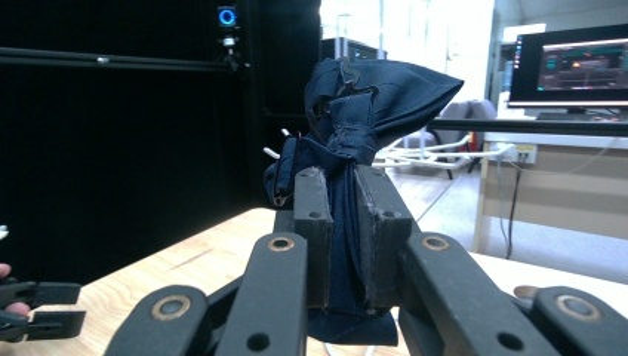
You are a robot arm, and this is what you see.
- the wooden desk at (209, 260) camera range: 52 centimeters
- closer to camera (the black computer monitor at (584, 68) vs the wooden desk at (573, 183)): the wooden desk
